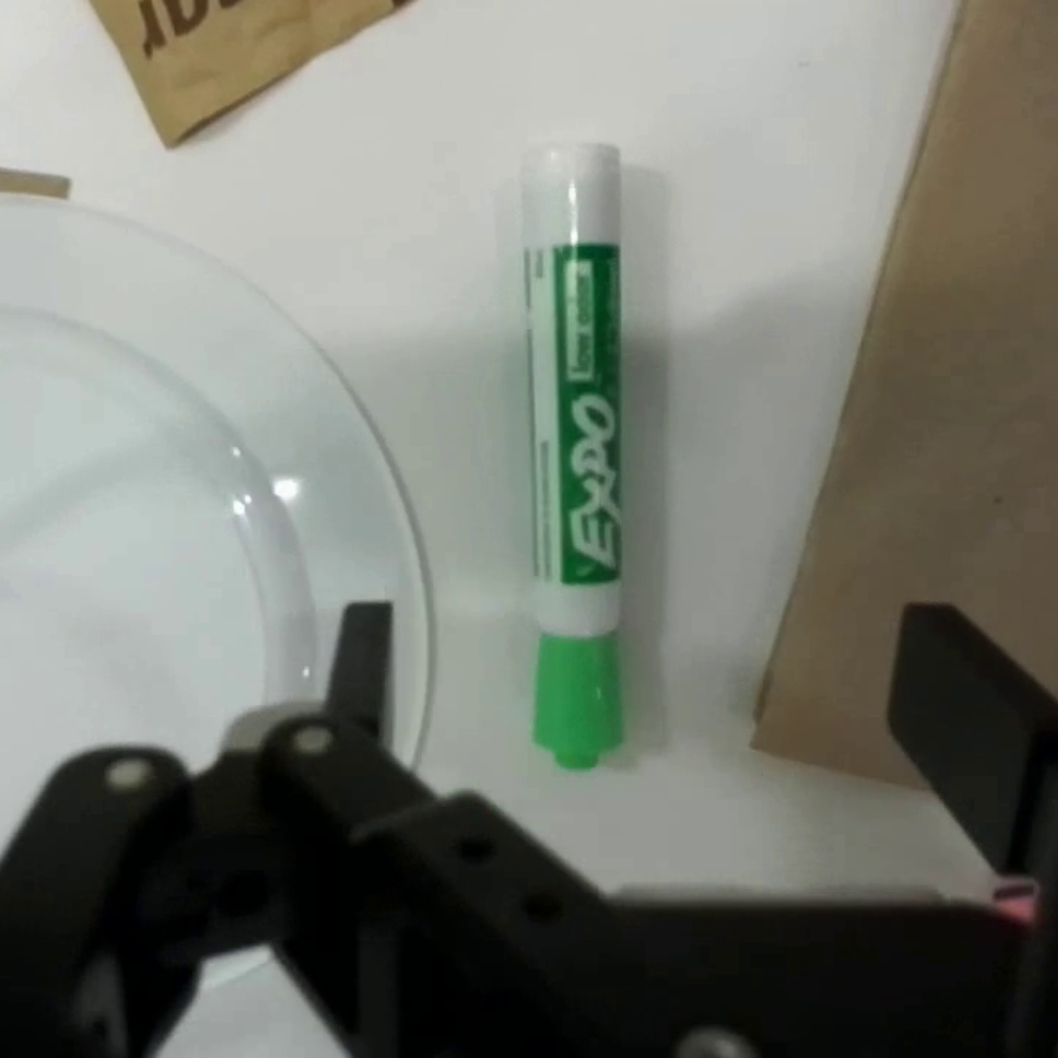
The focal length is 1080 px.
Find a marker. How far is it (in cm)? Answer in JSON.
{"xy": [575, 441], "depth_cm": 20.2}
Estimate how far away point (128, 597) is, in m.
0.231
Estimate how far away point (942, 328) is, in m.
0.202
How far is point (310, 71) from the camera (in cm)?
21.2
